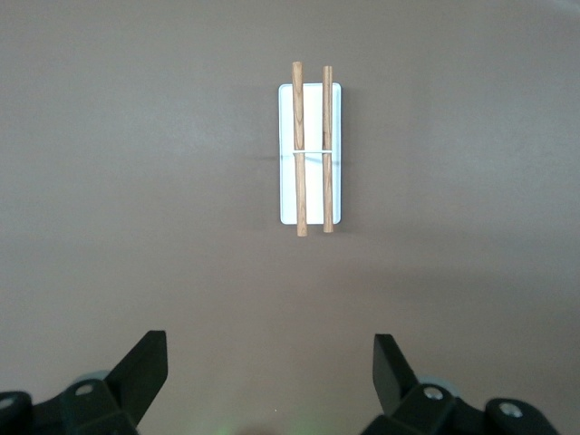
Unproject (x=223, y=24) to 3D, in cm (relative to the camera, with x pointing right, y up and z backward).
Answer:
(-11.8, 33.5, -59.4)

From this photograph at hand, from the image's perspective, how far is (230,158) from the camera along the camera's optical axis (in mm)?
623

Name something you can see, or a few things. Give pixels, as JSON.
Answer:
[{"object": "rack", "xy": [310, 149]}]

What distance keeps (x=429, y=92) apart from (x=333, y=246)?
1.018 ft

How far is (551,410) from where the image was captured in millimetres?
654

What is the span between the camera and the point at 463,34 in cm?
57.8

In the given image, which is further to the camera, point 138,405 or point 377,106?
point 377,106

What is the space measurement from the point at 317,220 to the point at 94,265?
43.0cm

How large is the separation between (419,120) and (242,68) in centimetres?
31.6

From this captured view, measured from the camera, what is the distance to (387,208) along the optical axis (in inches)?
24.49

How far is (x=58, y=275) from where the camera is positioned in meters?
0.667

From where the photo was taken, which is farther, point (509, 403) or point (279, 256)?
point (279, 256)

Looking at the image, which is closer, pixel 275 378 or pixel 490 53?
pixel 490 53

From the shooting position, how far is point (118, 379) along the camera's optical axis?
0.118m

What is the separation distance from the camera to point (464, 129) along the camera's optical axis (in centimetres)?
59.8

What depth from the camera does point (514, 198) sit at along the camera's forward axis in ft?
1.999

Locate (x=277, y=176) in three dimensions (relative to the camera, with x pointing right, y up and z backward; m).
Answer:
(-0.027, 0.080, -0.624)

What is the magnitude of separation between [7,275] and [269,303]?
0.509 meters
